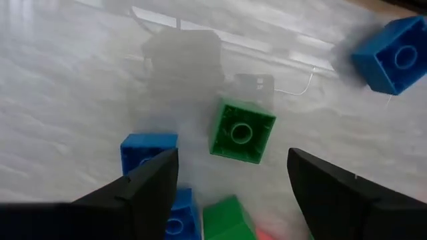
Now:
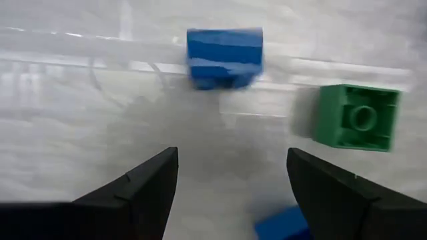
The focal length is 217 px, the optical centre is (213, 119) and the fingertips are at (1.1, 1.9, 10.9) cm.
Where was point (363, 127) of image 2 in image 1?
[240, 141]
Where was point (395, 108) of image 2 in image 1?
[269, 130]
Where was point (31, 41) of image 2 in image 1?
out of view
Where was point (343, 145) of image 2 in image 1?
[221, 152]
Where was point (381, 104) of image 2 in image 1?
[260, 124]
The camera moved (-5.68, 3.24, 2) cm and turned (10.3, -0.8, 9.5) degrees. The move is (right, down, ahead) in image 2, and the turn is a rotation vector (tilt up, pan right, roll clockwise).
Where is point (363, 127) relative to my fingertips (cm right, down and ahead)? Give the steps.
Match in image 1: (240, 141)
Lens distortion: small
Corrected for the turn = (240, 141) rotated by (-10.3, 0.8, -9.5) degrees = (251, 176)
Shift in x = 251 - 363 = -112 px
Pixels from centre = 251 - 213 = 38 px
Depth = (focal length * move right - pixels from centre * move ahead) / shift = (217 * (-5.68) - 38 * 2) / (-112) = (-1232.56 - 76) / (-112) = -1308.56 / (-112) = 11.7 cm
Right of the camera = (x - centre x) * depth / focal length = (363 - 213) * 11.7 / 217 = 8.1 cm
Down from the camera = (y - centre y) * depth / focal length = (127 - 119) * 11.7 / 217 = 0.4 cm
From the fingertips = (right, down, depth) - fingertips = (8.1, 0.4, 11.7) - (1.1, 1.9, 10.9) = (7.0, -1.5, 0.8) cm
Between the fingers? no
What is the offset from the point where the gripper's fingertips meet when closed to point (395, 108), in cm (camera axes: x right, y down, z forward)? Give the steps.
Match in image 1: (269, 130)
Lens distortion: small
Corrected for the turn = (269, 130) rotated by (-10.3, 0.8, -9.5) degrees = (278, 160)
Shift in x = 278 - 395 = -117 px
Pixels from centre = 278 - 213 = 65 px
Depth = (focal length * move right - pixels from centre * move ahead) / shift = (217 * (-5.68) - 65 * 2) / (-117) = (-1232.56 - 130) / (-117) = -1362.56 / (-117) = 11.6 cm
Right of the camera: about 9.9 cm
Down from the camera: about -0.6 cm
From the fingertips = (right, down, depth) - fingertips = (9.9, -0.6, 11.6) - (1.1, 1.9, 10.9) = (8.8, -2.5, 0.7) cm
Between the fingers? no
